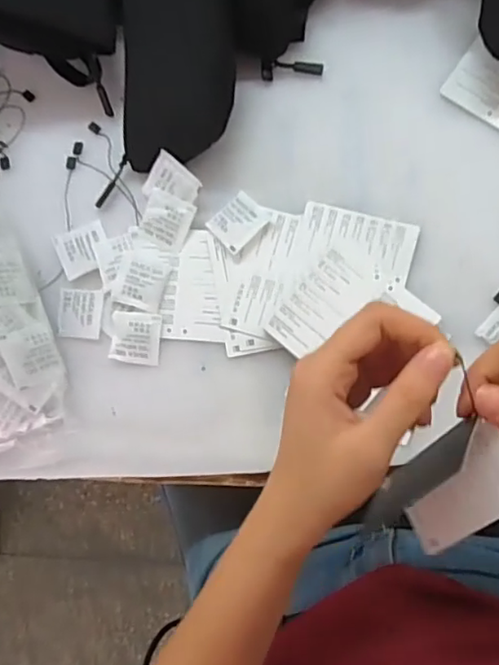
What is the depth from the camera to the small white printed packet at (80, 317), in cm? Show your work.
Edge pixels: (81, 288), (81, 339)
Real size parallel to the image plane ≈ 4.1 cm
Apparent size = 339 − 288 = 51 px
Focal length ≈ 580 px
Distance = focal length × real size ÷ apparent size = 580 × 4.1 ÷ 51 = 46.6 cm
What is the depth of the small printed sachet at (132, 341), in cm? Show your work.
Edge pixels: (135, 311), (135, 365)
Real size parallel to the image plane ≈ 4.3 cm
Apparent size = 365 − 311 = 54 px
Distance = focal length × real size ÷ apparent size = 580 × 4.3 ÷ 54 = 46.2 cm
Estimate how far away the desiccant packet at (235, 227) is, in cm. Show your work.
Edge pixels: (224, 248), (265, 207)
Real size parallel to the image plane ≈ 4.6 cm
Apparent size = √((265 − 224)² + (248 − 207)²) = 58 px
Distance = focal length × real size ÷ apparent size = 580 × 4.6 ÷ 58 = 46.0 cm
